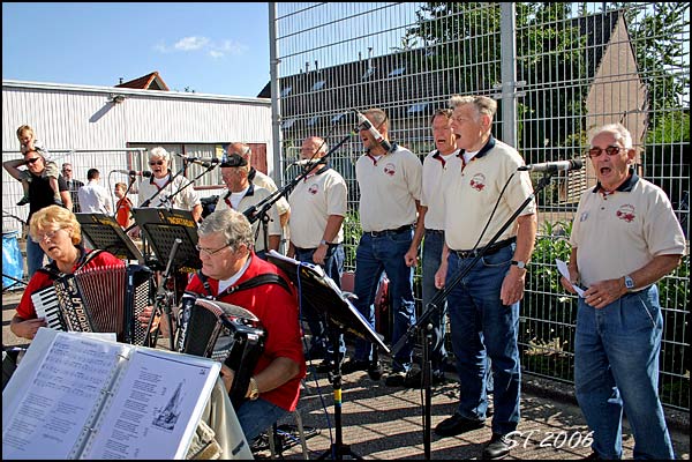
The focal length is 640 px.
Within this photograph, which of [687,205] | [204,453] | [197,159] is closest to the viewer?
[204,453]

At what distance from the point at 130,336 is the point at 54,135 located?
15.7 metres

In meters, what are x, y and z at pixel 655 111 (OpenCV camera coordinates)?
(2.05, -0.79, 4.25)

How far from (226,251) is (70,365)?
35.7 inches

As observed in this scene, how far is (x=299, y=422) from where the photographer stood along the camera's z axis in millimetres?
3498

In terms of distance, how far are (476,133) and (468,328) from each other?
1.27m

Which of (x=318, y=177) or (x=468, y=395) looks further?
(x=318, y=177)

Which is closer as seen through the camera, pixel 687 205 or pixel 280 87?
pixel 687 205

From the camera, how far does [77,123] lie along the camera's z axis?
18.0 meters

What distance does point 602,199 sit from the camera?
3400 millimetres

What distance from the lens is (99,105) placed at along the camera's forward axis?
60.8ft

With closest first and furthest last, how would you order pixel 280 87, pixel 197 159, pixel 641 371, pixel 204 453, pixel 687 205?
pixel 204 453 → pixel 641 371 → pixel 687 205 → pixel 197 159 → pixel 280 87

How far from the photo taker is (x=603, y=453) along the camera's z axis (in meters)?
3.57

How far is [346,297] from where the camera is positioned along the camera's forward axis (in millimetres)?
3107

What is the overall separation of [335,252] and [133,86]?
23.4 metres

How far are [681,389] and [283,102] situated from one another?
499 centimetres

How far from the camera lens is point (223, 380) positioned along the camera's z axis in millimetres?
2854

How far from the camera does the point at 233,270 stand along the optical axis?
11.1ft

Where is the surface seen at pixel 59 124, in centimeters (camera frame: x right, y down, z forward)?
(-783, -291, 1756)

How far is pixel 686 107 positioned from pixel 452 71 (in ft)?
6.67

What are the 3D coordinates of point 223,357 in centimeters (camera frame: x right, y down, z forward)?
(-55, 57, 290)

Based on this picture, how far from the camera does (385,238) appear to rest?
17.4ft

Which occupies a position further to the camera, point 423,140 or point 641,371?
point 423,140
